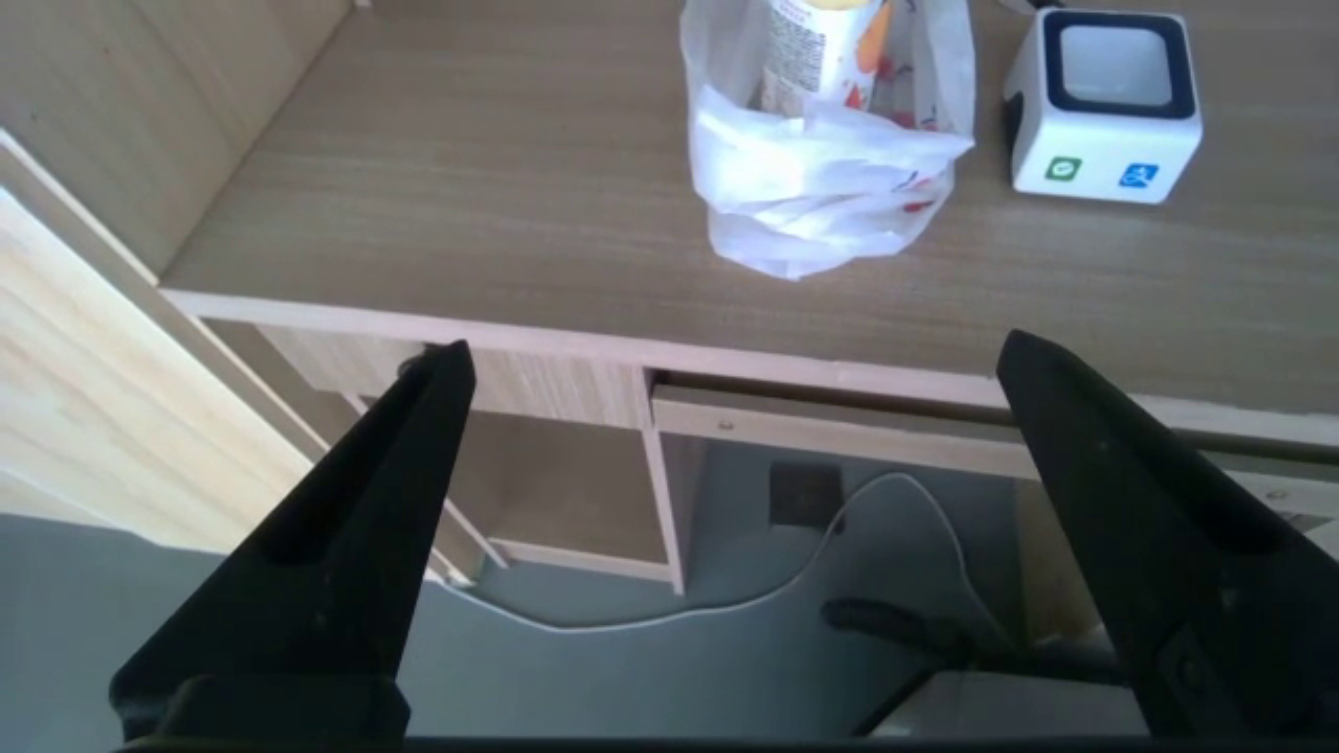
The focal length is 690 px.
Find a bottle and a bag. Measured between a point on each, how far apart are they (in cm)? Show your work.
Bottle: pixel (810, 40), depth ≈ 37.8 cm
Bag: pixel (825, 185), depth ≈ 37.5 cm
Difference across the image ≈ 8.2 cm
Depth difference = 37.8 - 37.5 = 0.3 cm
Distance = sqrt(difference across the image^2 + depth difference^2) = sqrt(8.2^2 + 0.3^2) = 8.2 cm
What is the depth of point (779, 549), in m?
1.038
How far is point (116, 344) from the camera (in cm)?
48.8
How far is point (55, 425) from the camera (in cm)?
65.3
